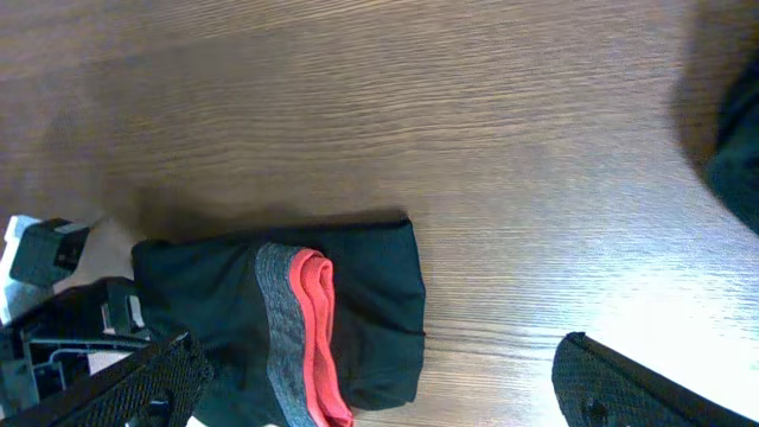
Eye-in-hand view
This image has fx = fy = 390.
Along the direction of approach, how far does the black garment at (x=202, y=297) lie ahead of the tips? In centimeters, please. Looks like 18.7 cm.
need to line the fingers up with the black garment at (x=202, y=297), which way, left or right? Left!
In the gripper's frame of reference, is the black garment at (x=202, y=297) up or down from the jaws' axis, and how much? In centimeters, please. Move the gripper 12.5 cm down.
